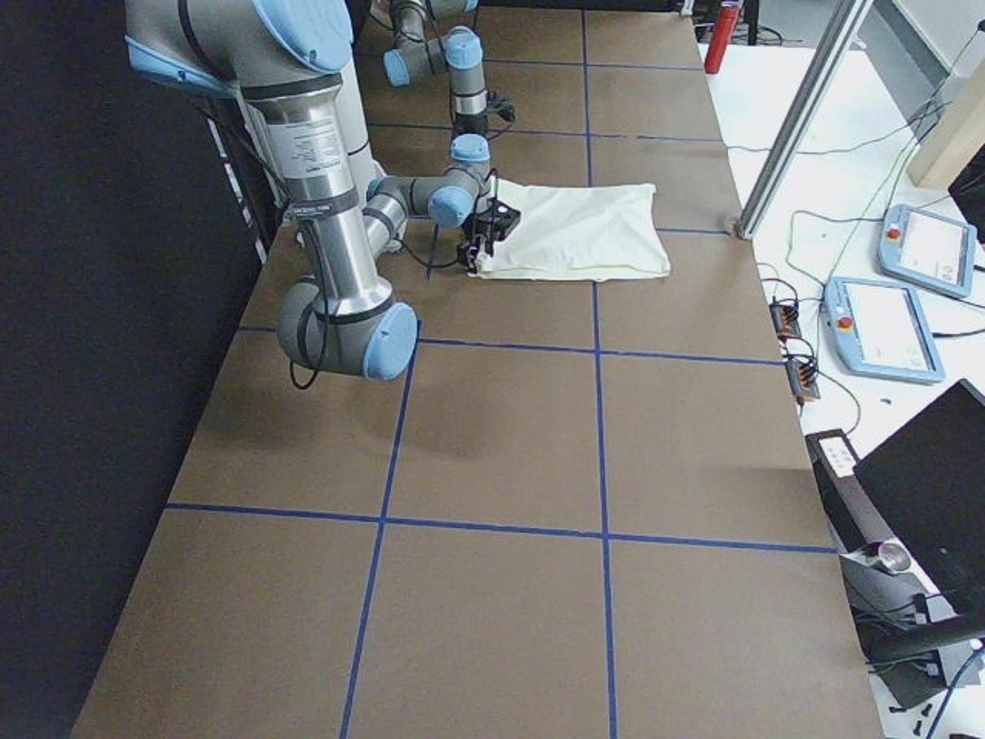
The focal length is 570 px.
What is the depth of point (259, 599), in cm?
94.3
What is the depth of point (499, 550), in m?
0.989
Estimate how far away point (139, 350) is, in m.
0.989
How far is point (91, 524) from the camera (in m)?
0.914
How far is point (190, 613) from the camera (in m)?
0.931
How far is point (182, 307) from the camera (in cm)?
112.4
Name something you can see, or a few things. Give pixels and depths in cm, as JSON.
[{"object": "cream long-sleeve cat shirt", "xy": [564, 230], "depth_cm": 145.0}, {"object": "black monitor with stand", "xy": [927, 479], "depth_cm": 86.7}, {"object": "black power strip", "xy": [802, 371], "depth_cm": 128.5}, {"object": "shiny metal cylinder", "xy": [891, 556], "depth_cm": 106.3}, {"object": "red fire extinguisher", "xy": [725, 23], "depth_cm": 195.6}, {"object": "aluminium frame post", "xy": [844, 26], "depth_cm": 101.7}]
